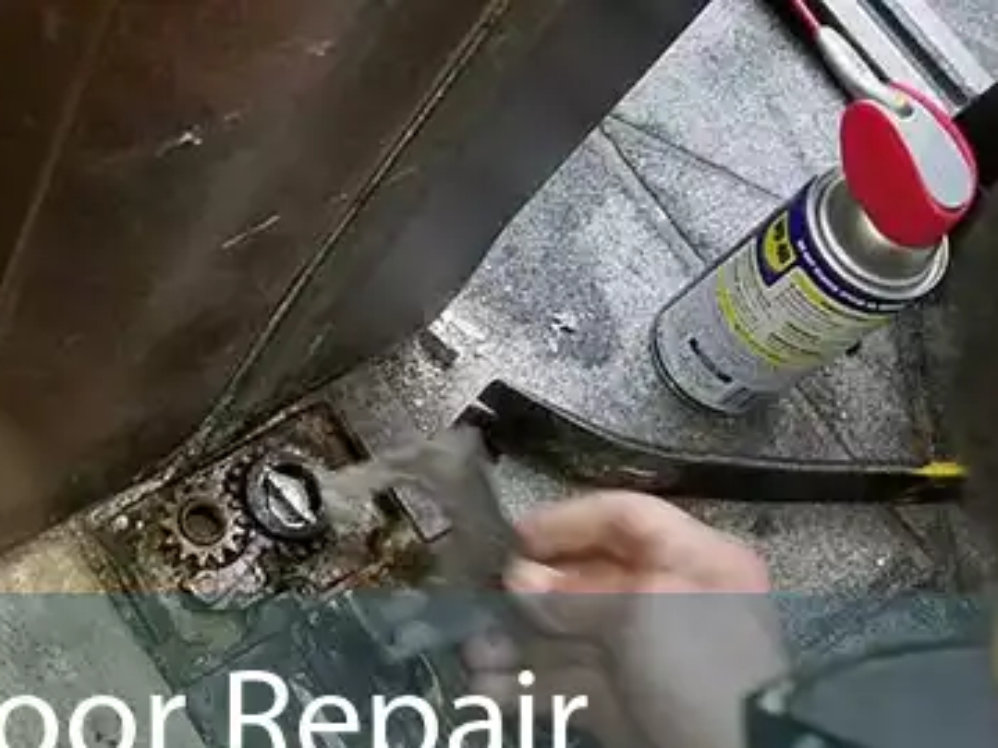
**Range to the hand tool at [691, 469] (cm)?**
174 centimeters.

**how far away is the spot at pixel [45, 663] from the camera in this shot
[cm]**
170 centimeters.

**the depth at the aerosol spray can (cm)?**
162 centimeters.

